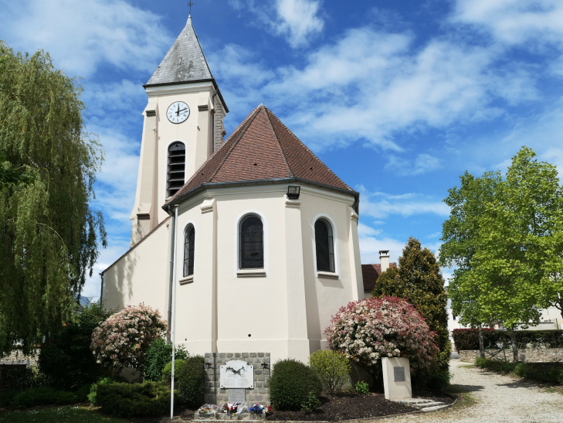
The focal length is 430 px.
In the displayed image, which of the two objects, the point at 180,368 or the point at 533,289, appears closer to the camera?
the point at 180,368

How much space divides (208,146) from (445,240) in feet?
55.2

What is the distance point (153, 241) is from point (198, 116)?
11.6m

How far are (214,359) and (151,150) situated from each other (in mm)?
17741

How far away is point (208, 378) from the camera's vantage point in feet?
45.5

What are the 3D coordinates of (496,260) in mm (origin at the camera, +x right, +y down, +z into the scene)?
(9017, 2076, 18118)

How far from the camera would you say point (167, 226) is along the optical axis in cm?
1962

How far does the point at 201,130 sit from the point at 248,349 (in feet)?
56.5

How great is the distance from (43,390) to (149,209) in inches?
536

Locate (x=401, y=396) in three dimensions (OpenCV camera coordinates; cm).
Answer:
(388, 598, 1397)

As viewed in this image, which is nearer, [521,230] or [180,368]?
[180,368]

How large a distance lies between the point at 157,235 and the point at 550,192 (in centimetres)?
1723

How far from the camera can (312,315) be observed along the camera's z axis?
15.7m

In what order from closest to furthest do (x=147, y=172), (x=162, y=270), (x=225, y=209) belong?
(x=225, y=209) < (x=162, y=270) < (x=147, y=172)

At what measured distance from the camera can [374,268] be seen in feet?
78.1

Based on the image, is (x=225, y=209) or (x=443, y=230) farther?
(x=443, y=230)

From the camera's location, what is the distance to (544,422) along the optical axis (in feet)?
36.1

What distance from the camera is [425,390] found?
634 inches

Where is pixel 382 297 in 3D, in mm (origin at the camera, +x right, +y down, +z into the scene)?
(3664, 3105, 15621)

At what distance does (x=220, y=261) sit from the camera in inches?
623

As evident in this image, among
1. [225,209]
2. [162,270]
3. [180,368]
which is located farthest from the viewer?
[162,270]

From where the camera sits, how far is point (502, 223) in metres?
18.8

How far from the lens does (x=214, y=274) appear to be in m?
15.6
